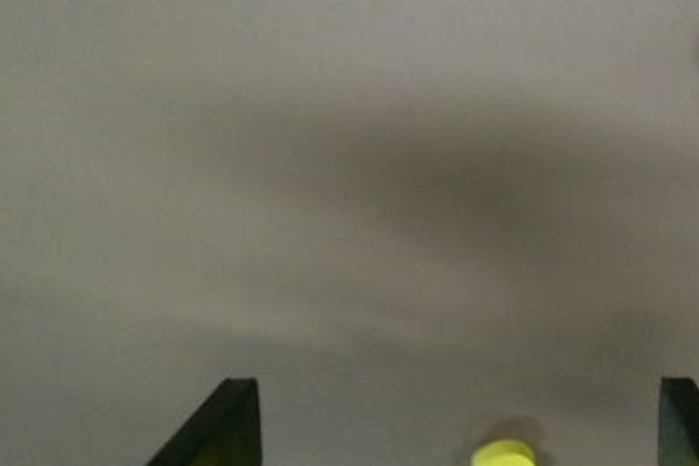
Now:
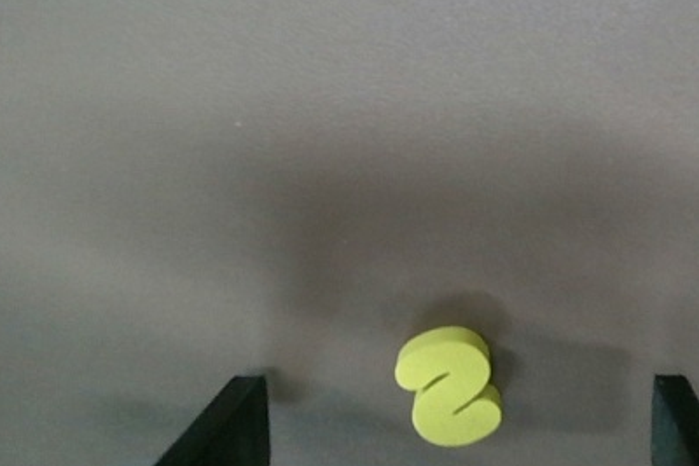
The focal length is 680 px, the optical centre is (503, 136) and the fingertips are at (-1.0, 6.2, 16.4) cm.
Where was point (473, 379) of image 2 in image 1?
out of view
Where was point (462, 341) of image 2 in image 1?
[514, 452]
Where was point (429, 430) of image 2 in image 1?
out of view
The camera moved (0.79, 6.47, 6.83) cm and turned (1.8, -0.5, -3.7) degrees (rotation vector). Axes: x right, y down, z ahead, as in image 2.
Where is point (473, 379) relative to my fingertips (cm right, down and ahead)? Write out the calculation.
Same point in image 1: out of view, so can't triangulate
Depth by eye ≈ 14.5 cm
Right of the camera = (x - centre x) × depth / focal length = (473 - 503) × 14.5 / 680 = -0.6 cm
Down from the camera = (y - centre y) × depth / focal length = (379 - 136) × 14.5 / 680 = 5.2 cm
From the fingertips = (right, down, depth) - fingertips = (-0.6, 5.2, 14.5) - (-1.0, 6.2, 16.4) = (0.4, -1.0, -1.9) cm
Between the fingers? maybe
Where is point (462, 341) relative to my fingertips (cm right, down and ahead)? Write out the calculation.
Same point in image 1: (514, 452)
Lens distortion: small
With the camera's turn undone = (514, 452) rotated by (-1.8, 0.5, 3.7) degrees = (499, 479)
Parallax in y = 479 - 341 = 138 px
Pixels from centre = 479 - 136 = 343 px
Depth = (focal length × move down - pixels from centre × move ahead) / parallax = (680 × 6.47 - 343 × 6.83) / 138 = (4399.6 - 2342.69) / 138 = 2056.91 / 138 = 14.9 cm
Right of the camera = (x - centre x) × depth / focal length = (462 - 503) × 14.9 / 680 = -0.9 cm
Down from the camera = (y - centre y) × depth / focal length = (341 - 136) × 14.9 / 680 = 4.5 cm
From the fingertips = (right, down, depth) - fingertips = (-0.9, 4.5, 14.9) - (-1.0, 6.2, 16.4) = (0.1, -1.7, -1.5) cm
Between the fingers? no
